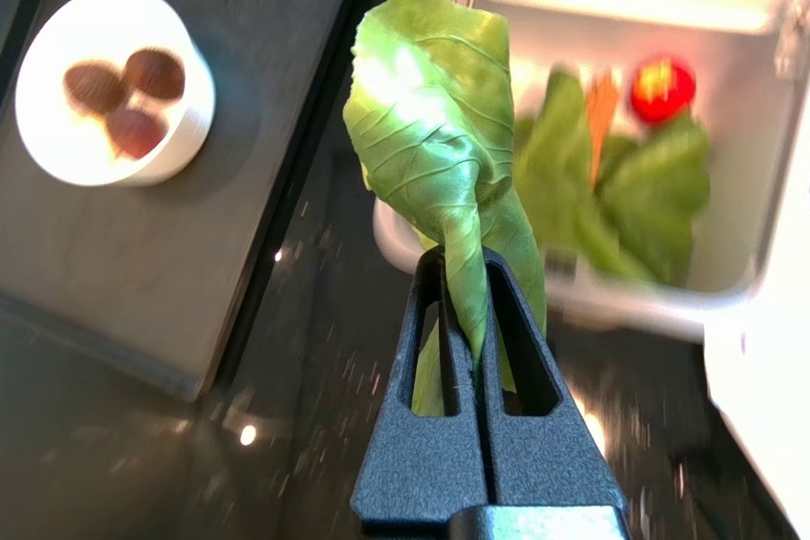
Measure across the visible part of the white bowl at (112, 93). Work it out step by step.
Physical span ~ 10.9 cm
Edge pixels: (15, 93), (214, 93)
Span in the image = 214 - 15 = 199 px
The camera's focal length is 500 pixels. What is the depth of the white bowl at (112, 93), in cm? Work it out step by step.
Depth = focal length * physical span / span in the image = 500 * 10.9 / 199 = 27.4 cm
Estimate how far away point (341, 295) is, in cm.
29.6
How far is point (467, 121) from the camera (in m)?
0.099
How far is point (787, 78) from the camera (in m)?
0.177
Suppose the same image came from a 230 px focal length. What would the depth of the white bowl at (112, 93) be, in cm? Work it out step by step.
Depth = focal length * physical span / span in the image = 230 * 10.9 / 199 = 12.6 cm
